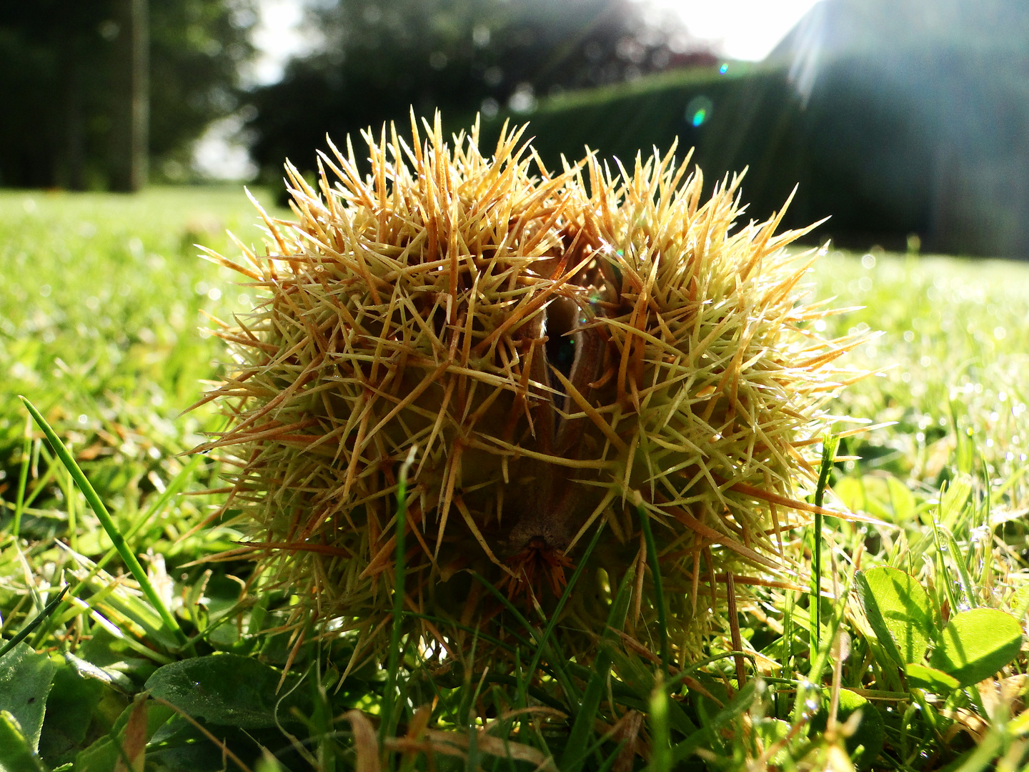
Operator: What's the actual width across the green and brown husk (meters)? Just the number.
Robot: 0.07
Operator: What's the distance from my viewpoint to the blade of grass seen at (397,601) (meters)? Just the number.
Robot: 0.10
Operator: What's the distance from my viewpoint to the green and brown husk (meters)? Just the number.
Robot: 0.11
